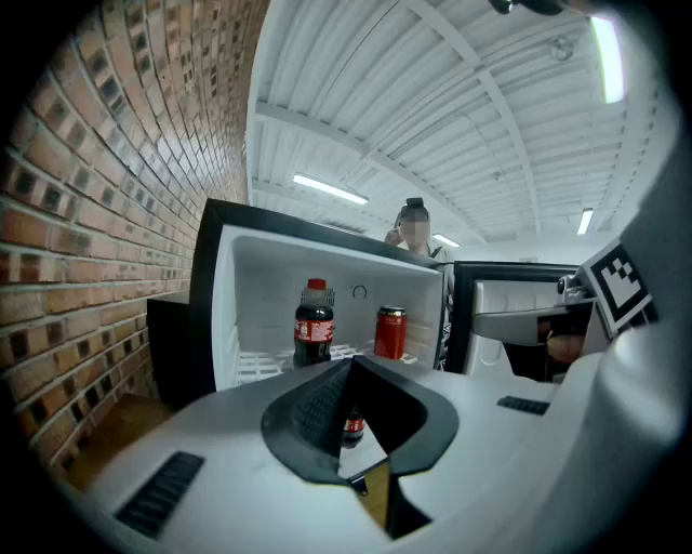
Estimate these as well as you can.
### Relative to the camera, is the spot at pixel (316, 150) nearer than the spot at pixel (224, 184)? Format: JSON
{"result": false}

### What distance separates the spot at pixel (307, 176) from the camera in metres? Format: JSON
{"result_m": 1.743}

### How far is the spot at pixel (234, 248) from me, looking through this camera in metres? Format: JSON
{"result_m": 0.139}

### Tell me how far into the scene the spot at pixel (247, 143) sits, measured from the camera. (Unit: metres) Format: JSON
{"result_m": 1.119}

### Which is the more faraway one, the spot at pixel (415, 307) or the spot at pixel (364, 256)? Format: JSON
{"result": "spot at pixel (415, 307)"}

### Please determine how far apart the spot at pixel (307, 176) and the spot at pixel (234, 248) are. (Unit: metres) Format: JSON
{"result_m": 2.011}

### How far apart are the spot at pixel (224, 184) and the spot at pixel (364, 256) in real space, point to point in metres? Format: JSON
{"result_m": 1.424}

